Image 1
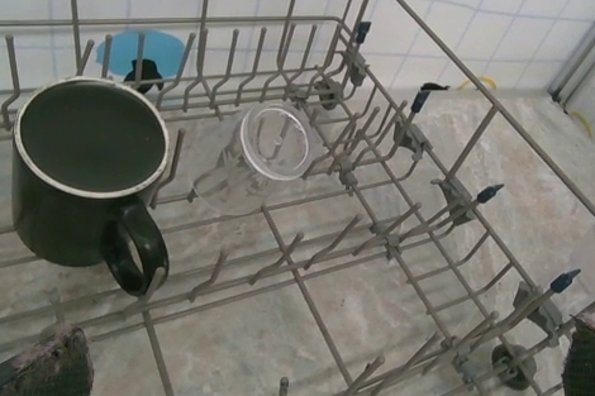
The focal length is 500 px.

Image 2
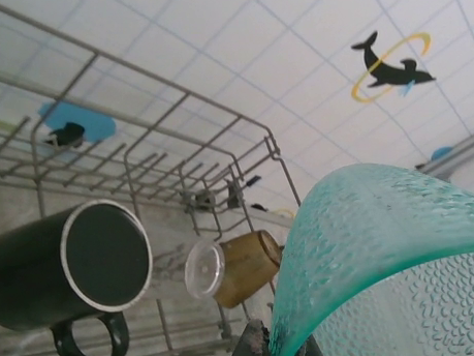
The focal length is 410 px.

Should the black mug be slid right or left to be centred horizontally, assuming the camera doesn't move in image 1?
Right
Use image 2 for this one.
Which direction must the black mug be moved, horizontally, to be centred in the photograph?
Right
